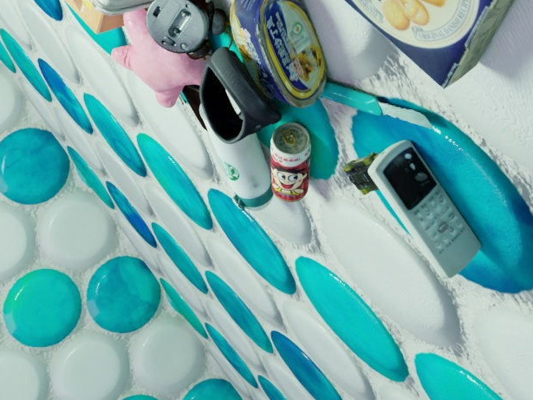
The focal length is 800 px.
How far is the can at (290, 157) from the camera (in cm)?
108.2
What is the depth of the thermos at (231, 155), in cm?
119.1
